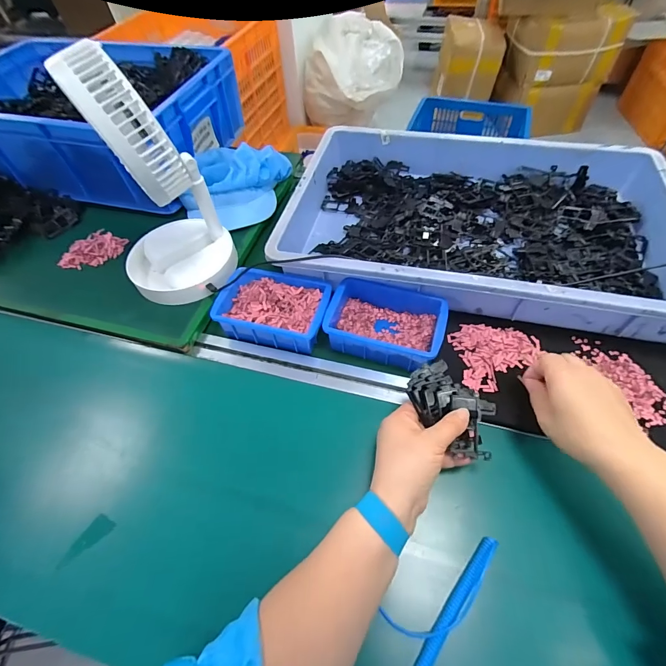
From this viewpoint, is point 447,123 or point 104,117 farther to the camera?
point 447,123

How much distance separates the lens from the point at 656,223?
0.52 metres

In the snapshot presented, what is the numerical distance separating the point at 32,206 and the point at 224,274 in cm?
35.9

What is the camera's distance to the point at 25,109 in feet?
2.10

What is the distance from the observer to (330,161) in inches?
25.89

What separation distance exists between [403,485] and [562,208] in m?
0.54

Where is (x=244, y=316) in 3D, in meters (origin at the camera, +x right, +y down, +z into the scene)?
(-0.121, -0.022, 0.488)

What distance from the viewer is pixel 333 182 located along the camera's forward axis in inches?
26.08

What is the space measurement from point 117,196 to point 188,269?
0.26 m

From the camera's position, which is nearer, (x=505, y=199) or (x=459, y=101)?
(x=505, y=199)

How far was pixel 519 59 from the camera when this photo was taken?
5.681ft

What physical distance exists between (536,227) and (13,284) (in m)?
0.82

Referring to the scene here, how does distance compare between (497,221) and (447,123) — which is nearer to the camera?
(497,221)

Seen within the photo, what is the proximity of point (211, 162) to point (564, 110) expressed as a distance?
2087 millimetres

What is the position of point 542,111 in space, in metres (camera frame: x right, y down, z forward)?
(1.117, -1.177, 1.901)

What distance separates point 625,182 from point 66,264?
914 millimetres

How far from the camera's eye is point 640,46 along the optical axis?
1.85m

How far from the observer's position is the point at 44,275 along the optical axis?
1.815ft

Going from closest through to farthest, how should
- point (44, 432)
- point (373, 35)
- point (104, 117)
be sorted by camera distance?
point (104, 117) < point (44, 432) < point (373, 35)

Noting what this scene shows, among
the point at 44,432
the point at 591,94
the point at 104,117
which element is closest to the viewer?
the point at 104,117

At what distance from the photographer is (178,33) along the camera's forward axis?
113.3 cm

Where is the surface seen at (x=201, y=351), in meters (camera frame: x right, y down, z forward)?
(-0.178, 0.025, 0.484)

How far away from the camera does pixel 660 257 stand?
1.637 ft
